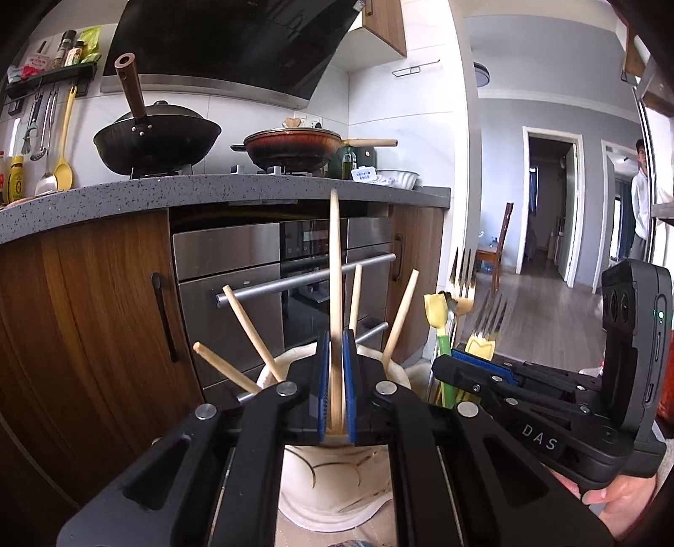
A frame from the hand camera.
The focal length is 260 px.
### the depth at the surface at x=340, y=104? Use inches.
approximately 46.7 inches

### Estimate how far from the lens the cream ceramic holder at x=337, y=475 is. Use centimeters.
approximately 10.1 centimeters

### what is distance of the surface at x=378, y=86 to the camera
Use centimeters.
approximately 106.8 centimeters

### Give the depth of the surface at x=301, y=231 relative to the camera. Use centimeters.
approximately 50.6 centimeters

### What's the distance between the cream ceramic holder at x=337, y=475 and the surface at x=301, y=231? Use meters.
approximately 0.451 meters

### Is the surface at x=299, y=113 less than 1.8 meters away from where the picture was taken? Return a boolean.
true

